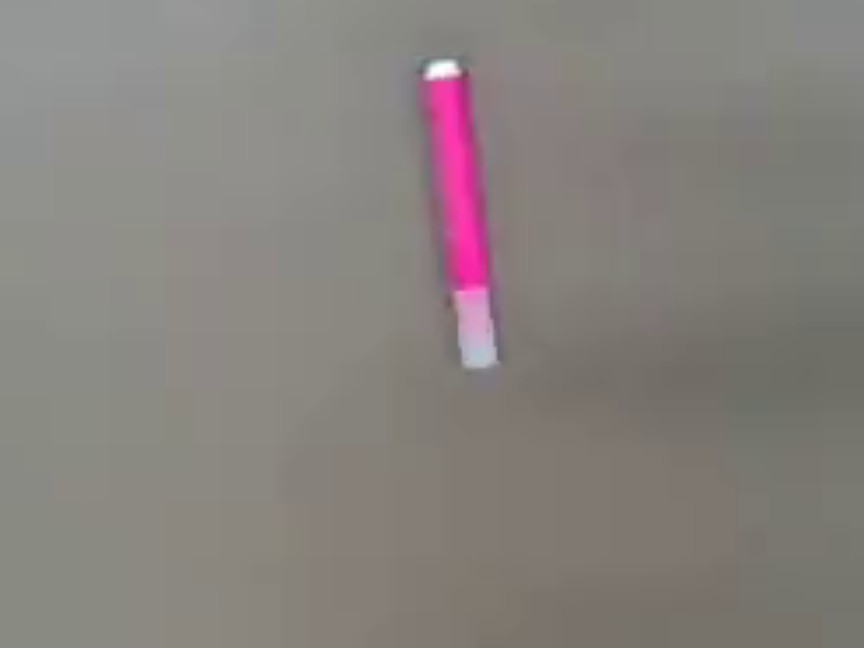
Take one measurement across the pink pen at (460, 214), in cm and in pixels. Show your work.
Real span ≈ 13.6 cm
Endpoints: (442, 59), (479, 369)
Span in the image = √((479 − 442)² + (369 − 59)²) = 312 px
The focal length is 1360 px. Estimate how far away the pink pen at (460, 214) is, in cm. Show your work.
Distance = focal length × real span ÷ span in the image = 1360 × 13.6 ÷ 312 = 59.3 cm
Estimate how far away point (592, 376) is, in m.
0.606
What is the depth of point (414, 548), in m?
0.622
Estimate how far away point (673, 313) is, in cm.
60.0
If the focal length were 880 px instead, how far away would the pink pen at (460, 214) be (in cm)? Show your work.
Distance = focal length × real span ÷ span in the image = 880 × 13.6 ÷ 312 = 38.4 cm
